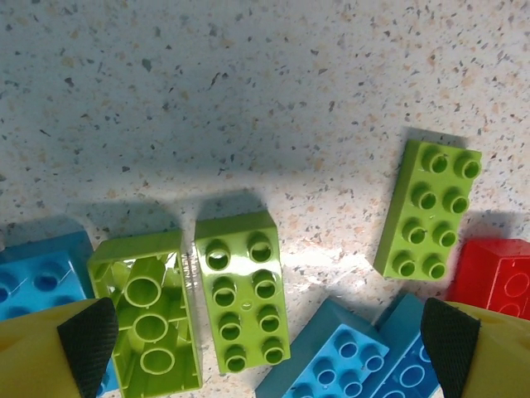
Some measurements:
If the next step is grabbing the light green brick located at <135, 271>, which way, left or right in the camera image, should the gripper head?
left
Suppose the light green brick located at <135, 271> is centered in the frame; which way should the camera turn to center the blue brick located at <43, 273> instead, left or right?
left
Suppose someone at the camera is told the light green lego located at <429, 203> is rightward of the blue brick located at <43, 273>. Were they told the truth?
yes
